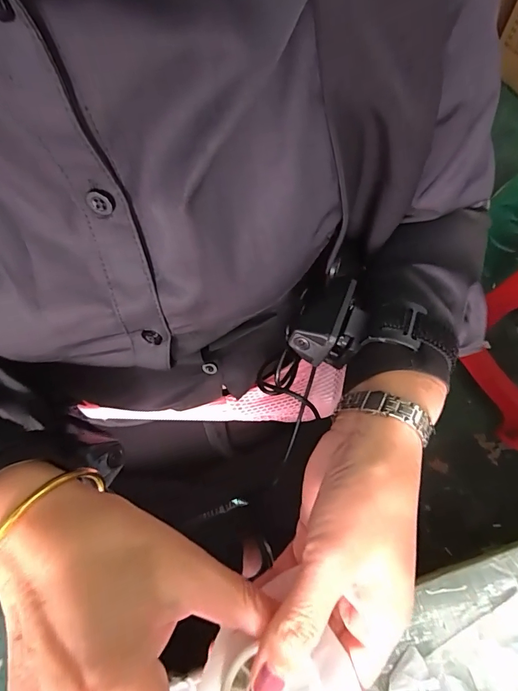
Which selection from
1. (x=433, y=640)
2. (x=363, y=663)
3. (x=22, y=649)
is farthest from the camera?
(x=433, y=640)

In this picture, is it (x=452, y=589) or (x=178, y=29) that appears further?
(x=452, y=589)

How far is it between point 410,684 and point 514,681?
0.204ft

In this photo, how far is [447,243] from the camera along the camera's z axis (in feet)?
0.912

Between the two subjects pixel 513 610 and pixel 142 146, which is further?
pixel 513 610

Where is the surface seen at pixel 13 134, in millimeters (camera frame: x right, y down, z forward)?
(-85, -74, 147)

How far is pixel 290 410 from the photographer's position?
0.346 meters

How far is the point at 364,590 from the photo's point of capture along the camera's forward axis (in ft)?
0.644

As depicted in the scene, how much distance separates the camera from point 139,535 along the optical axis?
19.4 cm

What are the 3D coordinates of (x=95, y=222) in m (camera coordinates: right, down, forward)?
(-0.068, -0.052, 0.177)

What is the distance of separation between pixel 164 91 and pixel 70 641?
0.654ft

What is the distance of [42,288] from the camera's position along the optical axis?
0.187 meters

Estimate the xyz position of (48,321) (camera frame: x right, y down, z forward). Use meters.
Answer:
(-0.096, -0.011, 0.195)

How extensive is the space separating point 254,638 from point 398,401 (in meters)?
0.135

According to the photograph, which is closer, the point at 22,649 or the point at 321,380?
the point at 22,649

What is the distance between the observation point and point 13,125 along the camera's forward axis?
0.144 metres

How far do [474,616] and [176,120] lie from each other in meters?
0.312

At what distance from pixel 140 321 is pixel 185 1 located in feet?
0.423

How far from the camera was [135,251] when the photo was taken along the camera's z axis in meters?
0.186

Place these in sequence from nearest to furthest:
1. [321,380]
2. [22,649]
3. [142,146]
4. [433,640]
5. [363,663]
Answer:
[142,146] < [22,649] < [363,663] < [433,640] < [321,380]

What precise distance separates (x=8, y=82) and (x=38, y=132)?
0.052 ft

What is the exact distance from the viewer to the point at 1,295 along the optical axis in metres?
0.183

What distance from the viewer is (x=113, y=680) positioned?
0.152m
